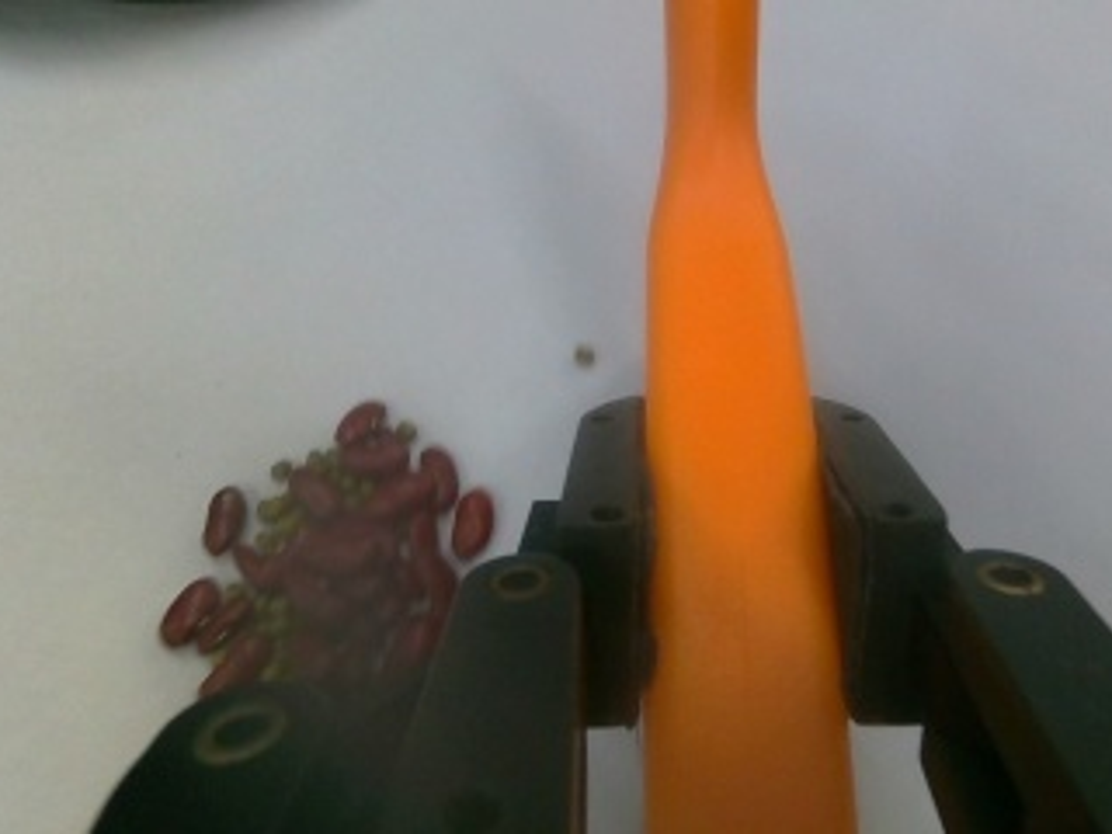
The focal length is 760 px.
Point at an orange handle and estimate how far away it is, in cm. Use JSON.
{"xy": [745, 710], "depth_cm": 7.6}
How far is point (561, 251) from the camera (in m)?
0.199
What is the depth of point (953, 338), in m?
0.184
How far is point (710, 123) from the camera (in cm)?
9.4
